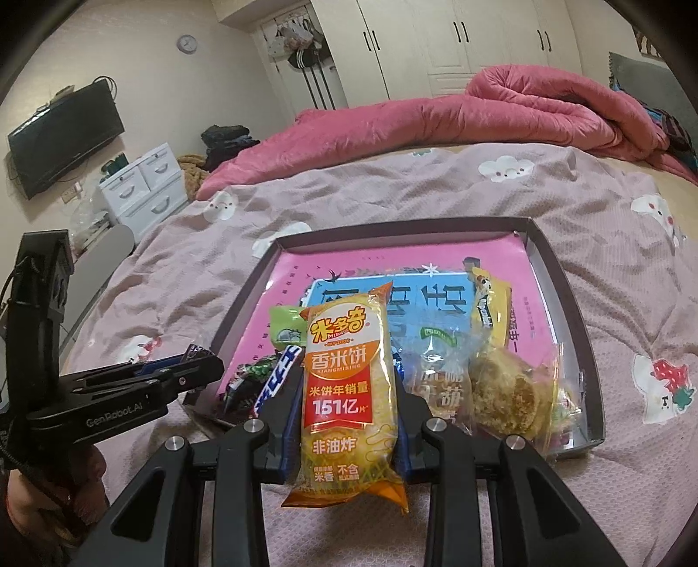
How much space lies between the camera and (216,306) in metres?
0.304

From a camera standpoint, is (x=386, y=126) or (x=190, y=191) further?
(x=190, y=191)

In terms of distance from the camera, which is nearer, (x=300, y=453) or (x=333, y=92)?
(x=300, y=453)

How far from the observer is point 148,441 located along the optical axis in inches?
7.55

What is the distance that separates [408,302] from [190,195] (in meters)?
1.634

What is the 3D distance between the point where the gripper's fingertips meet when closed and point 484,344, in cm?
8.2

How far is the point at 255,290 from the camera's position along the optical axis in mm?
286

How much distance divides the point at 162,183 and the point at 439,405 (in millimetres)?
1708

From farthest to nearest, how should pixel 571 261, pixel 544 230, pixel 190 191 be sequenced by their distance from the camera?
pixel 190 191 → pixel 544 230 → pixel 571 261

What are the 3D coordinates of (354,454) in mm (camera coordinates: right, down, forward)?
(3, 49, 79)

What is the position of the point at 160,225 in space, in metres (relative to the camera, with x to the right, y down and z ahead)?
(-0.432, -0.187, 0.496)

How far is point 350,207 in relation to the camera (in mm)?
375

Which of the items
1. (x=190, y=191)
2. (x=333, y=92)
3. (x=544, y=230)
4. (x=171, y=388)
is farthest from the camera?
(x=333, y=92)

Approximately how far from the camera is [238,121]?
80.46 inches

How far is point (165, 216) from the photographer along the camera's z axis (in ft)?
4.019

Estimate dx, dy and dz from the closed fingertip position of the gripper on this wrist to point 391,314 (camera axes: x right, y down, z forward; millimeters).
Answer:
(38, -28, 99)

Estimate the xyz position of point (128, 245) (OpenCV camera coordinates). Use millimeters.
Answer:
(-1084, -297, 988)

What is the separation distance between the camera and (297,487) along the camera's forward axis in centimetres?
8.0

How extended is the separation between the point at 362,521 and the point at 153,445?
21.1 cm

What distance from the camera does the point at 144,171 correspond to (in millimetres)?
1040

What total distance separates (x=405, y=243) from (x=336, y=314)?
7.68 inches

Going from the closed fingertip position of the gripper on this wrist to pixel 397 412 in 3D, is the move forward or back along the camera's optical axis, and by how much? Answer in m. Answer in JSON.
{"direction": "back", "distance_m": 0.043}

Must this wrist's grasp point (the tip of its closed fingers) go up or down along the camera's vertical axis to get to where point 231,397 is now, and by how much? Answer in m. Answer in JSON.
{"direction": "down", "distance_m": 0.031}

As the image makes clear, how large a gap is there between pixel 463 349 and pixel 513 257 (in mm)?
155

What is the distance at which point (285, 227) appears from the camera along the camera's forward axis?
0.388 m

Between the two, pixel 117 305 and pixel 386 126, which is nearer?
pixel 117 305

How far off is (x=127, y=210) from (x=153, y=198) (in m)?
0.187
